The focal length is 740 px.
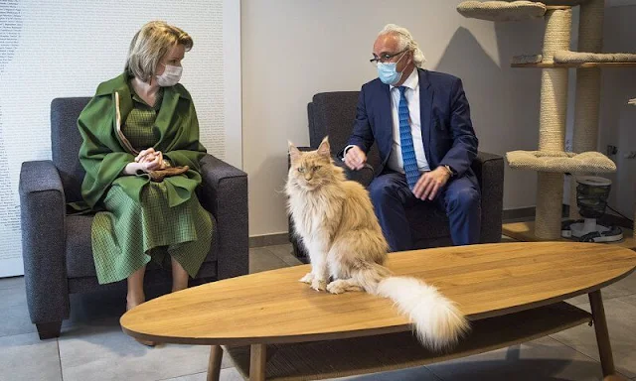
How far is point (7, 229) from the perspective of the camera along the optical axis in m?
3.24

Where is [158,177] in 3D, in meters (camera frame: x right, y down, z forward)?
(-0.58, -0.05, 2.67)

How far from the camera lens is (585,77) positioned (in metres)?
3.84

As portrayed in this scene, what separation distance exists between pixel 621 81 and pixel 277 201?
2.11m

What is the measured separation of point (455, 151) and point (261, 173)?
111cm

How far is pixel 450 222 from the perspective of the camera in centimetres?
295

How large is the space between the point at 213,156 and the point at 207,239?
0.67 m

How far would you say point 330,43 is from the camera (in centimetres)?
374

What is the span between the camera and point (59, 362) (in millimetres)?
2396

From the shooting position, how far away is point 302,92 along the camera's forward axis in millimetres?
3723

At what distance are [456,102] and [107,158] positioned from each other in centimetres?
142

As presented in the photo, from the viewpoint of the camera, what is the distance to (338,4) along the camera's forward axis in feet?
12.2

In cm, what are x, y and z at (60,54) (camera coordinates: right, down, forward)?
(-111, -59, 319)

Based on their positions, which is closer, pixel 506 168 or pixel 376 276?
pixel 376 276

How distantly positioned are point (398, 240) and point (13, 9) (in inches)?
73.1

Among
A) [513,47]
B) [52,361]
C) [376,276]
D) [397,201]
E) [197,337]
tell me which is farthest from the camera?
[513,47]

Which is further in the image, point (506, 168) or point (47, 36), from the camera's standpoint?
point (506, 168)

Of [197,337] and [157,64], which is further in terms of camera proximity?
[157,64]

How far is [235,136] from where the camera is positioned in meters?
3.58

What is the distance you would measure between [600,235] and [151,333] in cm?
276

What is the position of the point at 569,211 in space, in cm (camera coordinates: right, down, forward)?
(143, 12, 420)

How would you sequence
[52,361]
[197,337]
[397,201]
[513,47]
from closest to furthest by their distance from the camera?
[197,337]
[52,361]
[397,201]
[513,47]

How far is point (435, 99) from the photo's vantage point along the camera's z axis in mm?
3064
